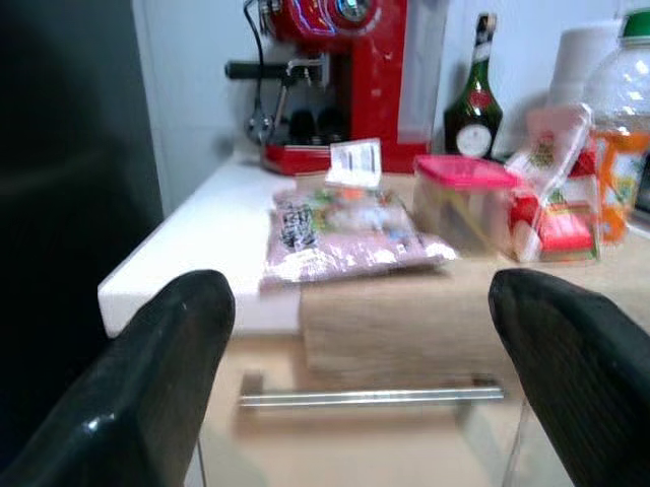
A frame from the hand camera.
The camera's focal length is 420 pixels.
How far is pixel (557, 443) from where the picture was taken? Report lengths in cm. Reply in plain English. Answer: The distance between the lens and pixel (557, 443) is 7.5 cm.
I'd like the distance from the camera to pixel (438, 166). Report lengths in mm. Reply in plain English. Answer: The camera is separated from pixel (438, 166) by 334 mm.
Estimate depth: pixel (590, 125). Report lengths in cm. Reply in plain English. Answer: The camera sees pixel (590, 125) at a depth of 28.5 cm.
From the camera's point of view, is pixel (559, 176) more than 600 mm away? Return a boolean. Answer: false
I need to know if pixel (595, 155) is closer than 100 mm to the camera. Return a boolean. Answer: false
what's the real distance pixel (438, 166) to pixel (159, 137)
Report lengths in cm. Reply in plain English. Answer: The distance of pixel (438, 166) from pixel (159, 137) is about 64.2 cm.
